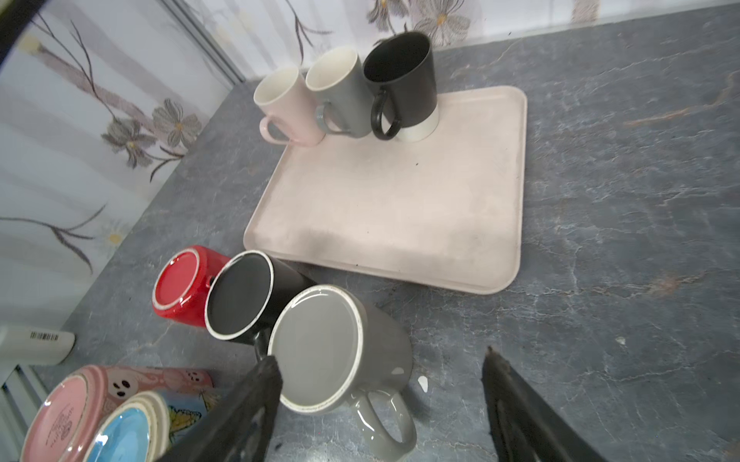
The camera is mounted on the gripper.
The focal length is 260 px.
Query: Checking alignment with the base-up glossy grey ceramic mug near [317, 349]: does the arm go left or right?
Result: Left.
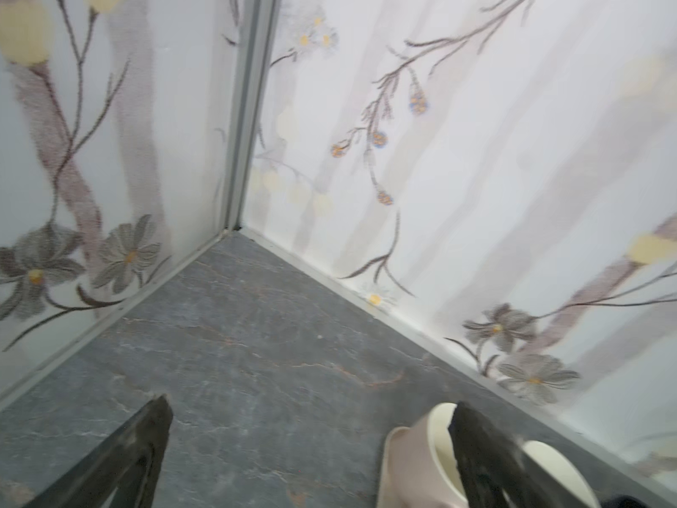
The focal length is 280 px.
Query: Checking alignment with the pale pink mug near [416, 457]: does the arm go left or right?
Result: Right.
